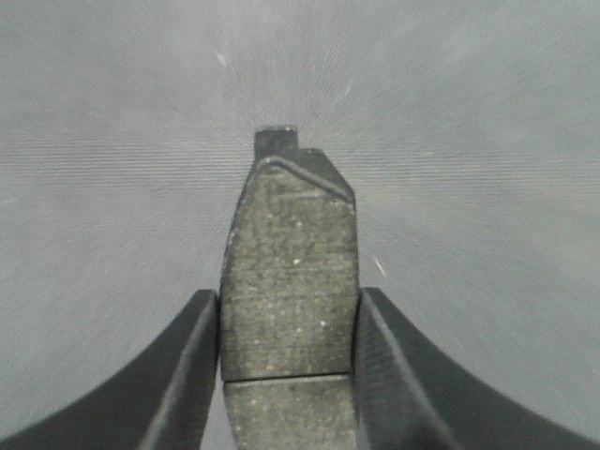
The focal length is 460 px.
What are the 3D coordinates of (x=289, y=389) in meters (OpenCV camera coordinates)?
(0.000, 0.045, 0.114)

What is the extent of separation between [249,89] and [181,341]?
22.9cm

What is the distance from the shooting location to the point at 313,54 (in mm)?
301

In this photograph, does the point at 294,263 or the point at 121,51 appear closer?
the point at 294,263

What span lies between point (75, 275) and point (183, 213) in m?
0.069

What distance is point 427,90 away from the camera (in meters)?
0.290

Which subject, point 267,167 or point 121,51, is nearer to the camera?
point 267,167

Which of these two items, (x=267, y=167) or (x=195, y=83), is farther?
(x=195, y=83)

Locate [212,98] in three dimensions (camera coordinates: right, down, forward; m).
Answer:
(-0.049, -0.067, 0.295)

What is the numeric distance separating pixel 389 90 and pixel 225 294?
0.218 meters

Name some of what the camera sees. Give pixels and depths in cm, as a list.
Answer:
- charcoal conveyor belt (112, 141): 28.8 cm

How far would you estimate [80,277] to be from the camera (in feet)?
0.867

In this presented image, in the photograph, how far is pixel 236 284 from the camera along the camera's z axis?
111 mm

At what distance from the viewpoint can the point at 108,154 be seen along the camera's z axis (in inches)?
11.25

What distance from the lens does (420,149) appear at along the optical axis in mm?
279

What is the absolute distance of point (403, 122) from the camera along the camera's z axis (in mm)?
285

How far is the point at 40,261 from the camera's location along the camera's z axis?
0.268 m

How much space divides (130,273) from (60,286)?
4.0 cm
